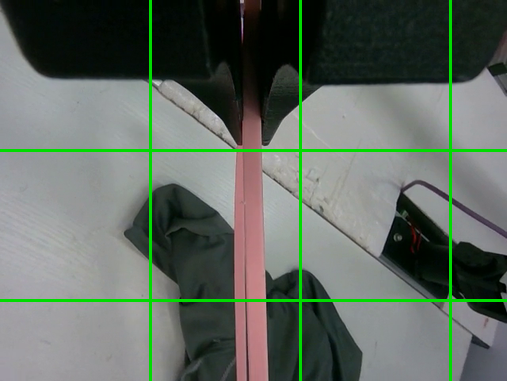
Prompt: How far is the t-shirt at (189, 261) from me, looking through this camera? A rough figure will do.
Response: I'd estimate 13 inches.

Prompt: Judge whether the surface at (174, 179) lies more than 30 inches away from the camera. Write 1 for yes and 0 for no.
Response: 0

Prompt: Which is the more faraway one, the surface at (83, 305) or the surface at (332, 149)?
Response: The surface at (332, 149) is more distant.

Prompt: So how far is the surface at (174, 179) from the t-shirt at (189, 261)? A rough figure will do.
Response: ~4 inches

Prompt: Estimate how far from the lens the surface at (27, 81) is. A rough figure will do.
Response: The depth is 12 inches.

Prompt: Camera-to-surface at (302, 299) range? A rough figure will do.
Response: I'd estimate 16 inches.

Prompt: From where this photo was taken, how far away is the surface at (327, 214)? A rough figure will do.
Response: It's roughly 18 inches from the lens.

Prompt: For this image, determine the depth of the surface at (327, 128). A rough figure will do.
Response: The surface at (327, 128) sits about 18 inches away.

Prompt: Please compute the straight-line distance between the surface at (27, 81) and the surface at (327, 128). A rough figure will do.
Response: 14 inches or so.

